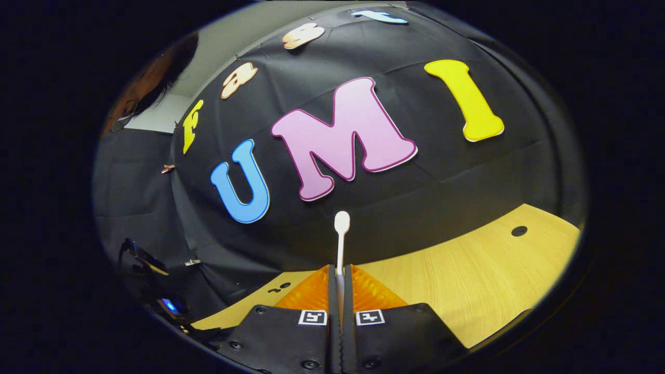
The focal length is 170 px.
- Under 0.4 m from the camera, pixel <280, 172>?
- No.
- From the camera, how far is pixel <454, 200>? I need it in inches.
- 15 in.
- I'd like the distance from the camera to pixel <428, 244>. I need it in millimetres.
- 422 mm.
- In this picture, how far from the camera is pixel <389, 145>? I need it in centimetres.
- 40 cm.
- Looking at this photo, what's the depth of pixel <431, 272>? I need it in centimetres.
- 30 cm.
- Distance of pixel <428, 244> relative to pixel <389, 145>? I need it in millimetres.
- 349 mm.
